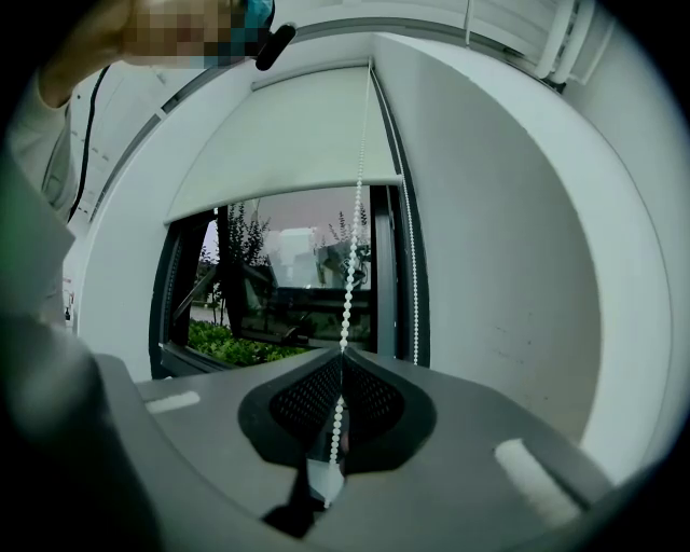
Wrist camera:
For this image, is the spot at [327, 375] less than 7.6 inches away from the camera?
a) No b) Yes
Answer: b
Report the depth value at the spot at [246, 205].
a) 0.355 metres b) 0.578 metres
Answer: b
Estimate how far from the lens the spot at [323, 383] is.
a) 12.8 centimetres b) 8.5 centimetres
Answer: b
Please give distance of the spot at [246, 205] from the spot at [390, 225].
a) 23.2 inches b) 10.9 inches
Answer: a
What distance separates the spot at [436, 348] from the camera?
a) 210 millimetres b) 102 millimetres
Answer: a
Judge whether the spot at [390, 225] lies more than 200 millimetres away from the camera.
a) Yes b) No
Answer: a
